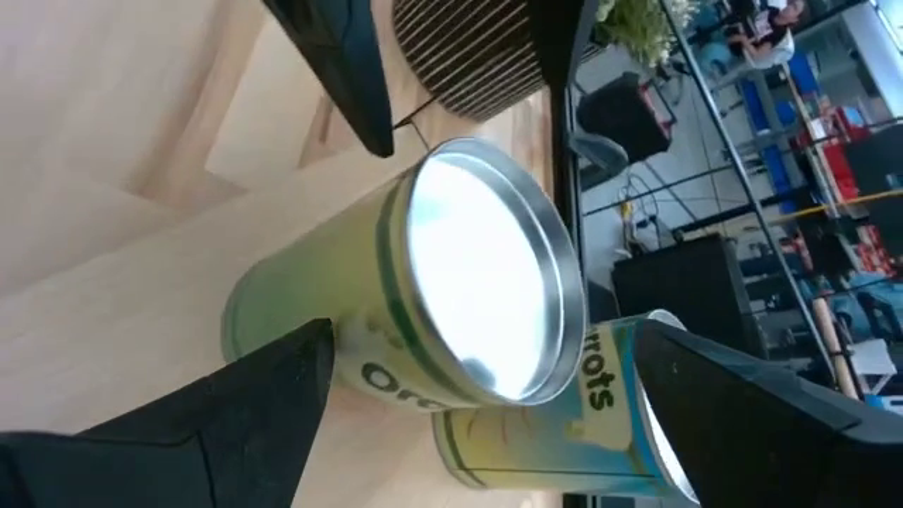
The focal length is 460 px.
| lateral correction for the can near (438, 270) | left |
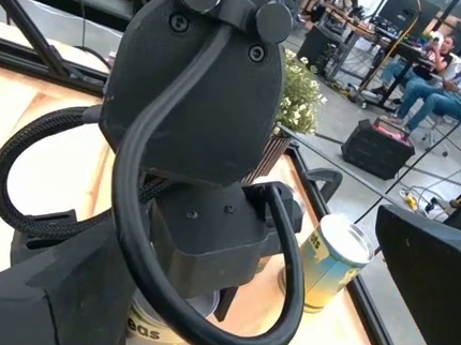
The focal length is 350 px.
| lateral correction for the can near (337, 250) | right |
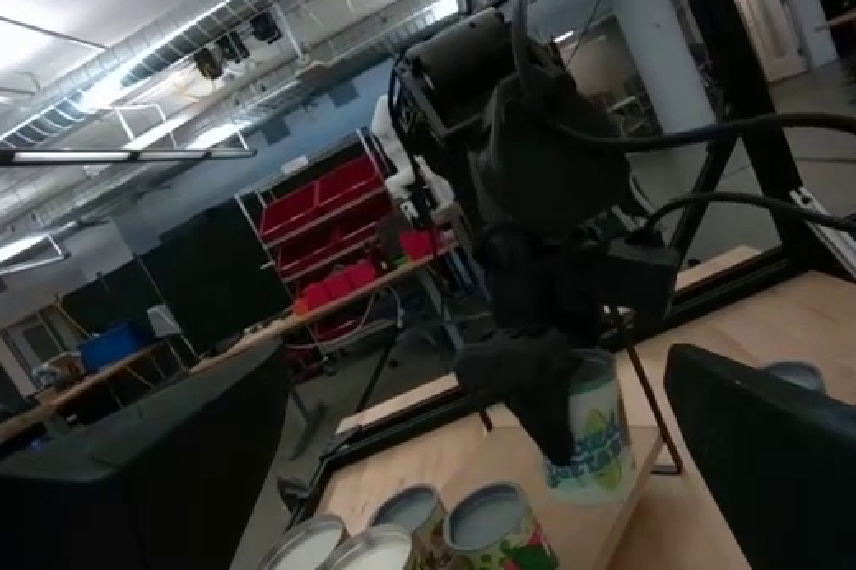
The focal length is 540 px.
| lateral correction for the can near (493, 529) | right |
